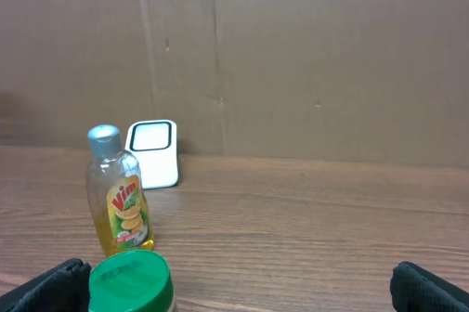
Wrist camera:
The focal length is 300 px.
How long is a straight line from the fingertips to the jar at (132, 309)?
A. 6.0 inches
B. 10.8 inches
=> A
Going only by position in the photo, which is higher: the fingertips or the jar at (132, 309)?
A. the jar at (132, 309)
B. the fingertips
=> B
